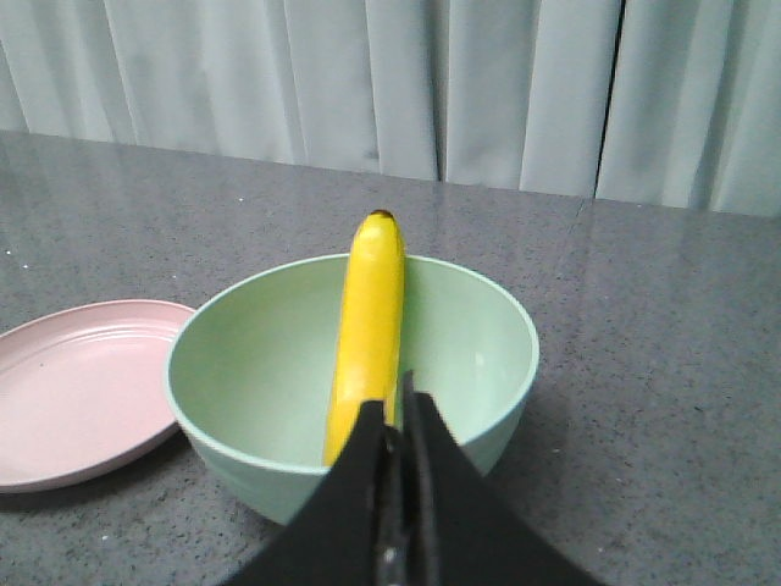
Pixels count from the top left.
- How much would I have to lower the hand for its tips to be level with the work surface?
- approx. 20.0 centimeters
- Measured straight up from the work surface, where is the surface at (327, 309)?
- approx. 6.2 centimeters
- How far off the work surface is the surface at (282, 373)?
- approx. 3.3 centimeters
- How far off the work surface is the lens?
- approx. 28.5 centimeters
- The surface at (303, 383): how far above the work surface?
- approx. 2.3 centimeters
